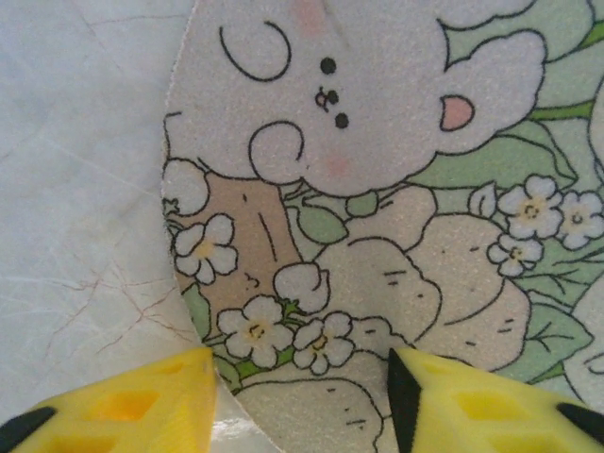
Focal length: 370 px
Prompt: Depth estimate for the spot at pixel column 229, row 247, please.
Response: I'd estimate 0.085 m.

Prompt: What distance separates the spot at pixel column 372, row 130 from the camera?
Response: That's 0.081 m.

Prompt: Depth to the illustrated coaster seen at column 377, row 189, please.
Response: The camera is 0.083 m from the illustrated coaster seen at column 377, row 189.

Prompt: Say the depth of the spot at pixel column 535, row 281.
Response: 0.088 m from the camera.

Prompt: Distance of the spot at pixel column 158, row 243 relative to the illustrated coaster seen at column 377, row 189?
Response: 0.052 m

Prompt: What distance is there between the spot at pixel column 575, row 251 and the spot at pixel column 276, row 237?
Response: Around 0.071 m.

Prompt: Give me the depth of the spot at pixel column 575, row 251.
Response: Looks like 0.087 m.

